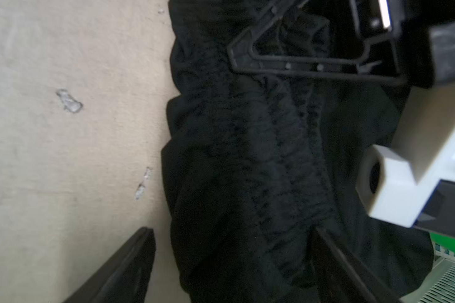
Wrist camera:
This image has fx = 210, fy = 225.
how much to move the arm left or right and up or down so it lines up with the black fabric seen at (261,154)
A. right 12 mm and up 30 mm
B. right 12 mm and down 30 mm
A
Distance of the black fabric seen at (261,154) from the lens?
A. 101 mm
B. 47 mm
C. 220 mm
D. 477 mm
A
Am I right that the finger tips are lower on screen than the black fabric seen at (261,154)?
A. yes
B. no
A
